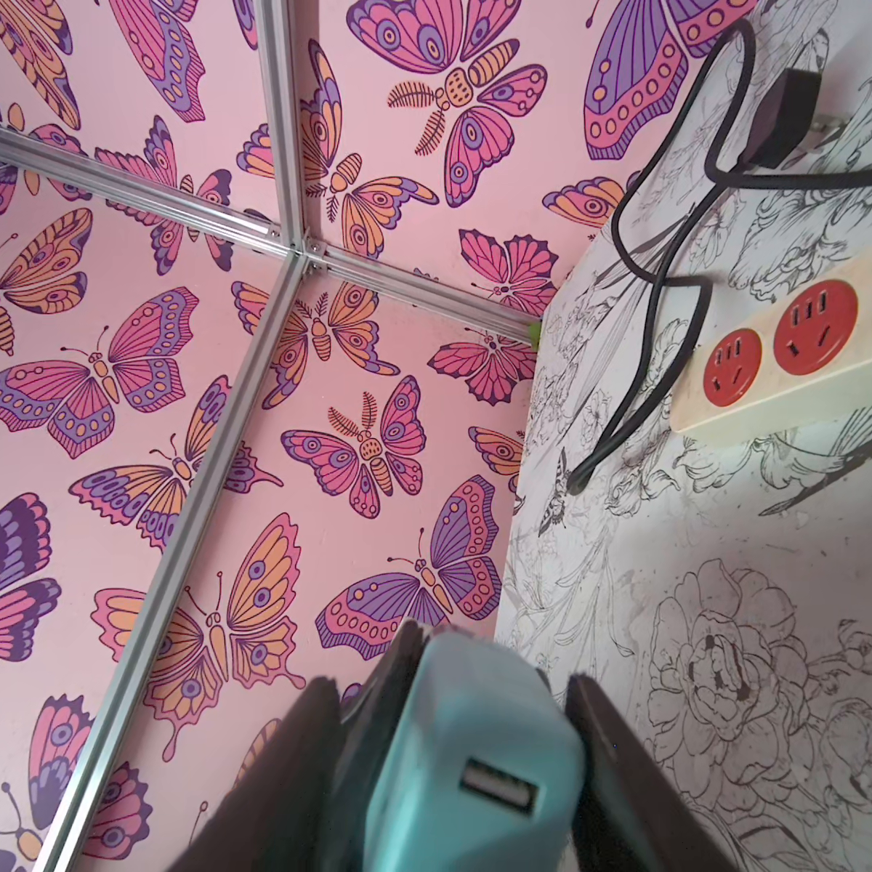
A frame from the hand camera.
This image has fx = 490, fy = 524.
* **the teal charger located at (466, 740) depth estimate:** 7.3 cm.
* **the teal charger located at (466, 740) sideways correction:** 0.2 cm right.
